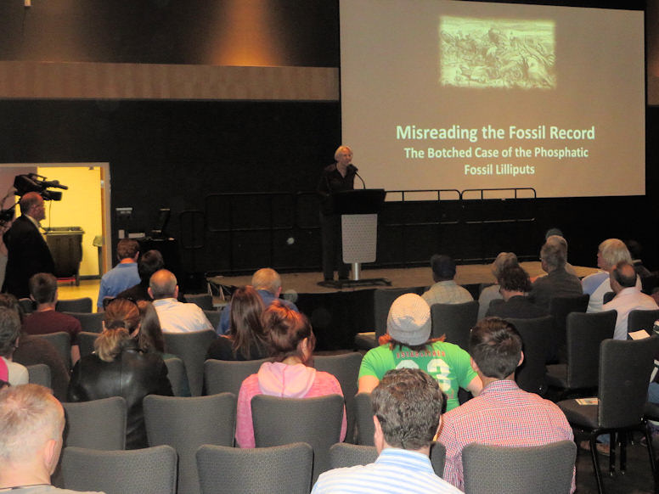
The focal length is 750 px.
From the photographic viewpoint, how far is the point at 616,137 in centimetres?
1176

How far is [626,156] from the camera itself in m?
11.9

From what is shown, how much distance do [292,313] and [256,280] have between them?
6.39 feet

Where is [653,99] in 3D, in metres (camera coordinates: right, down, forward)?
(5.32, -2.42, 12.30)

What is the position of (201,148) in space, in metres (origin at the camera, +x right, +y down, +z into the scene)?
(-1.78, -1.36, 10.41)

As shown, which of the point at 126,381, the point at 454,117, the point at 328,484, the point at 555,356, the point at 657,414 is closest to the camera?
the point at 328,484

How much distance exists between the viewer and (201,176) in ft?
34.2

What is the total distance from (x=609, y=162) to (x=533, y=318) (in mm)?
7845

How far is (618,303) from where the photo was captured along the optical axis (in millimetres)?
4953

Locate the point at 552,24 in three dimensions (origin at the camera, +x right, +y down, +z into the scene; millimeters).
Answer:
(3358, -3358, 11281)

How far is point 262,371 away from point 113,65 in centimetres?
765

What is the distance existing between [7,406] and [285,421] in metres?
1.27

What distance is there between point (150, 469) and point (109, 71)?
8.48 meters

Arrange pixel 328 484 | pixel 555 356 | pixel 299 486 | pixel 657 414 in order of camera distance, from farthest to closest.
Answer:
1. pixel 555 356
2. pixel 657 414
3. pixel 299 486
4. pixel 328 484

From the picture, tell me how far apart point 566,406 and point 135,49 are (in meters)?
7.96

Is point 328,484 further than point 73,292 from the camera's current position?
No

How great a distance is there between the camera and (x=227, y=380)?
3.71 metres

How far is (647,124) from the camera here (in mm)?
12328

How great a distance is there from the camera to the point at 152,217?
1026 centimetres

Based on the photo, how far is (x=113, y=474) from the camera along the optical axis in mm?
2297

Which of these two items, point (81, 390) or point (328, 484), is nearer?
point (328, 484)

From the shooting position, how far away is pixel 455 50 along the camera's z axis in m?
10.8

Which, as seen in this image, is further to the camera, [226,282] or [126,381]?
[226,282]
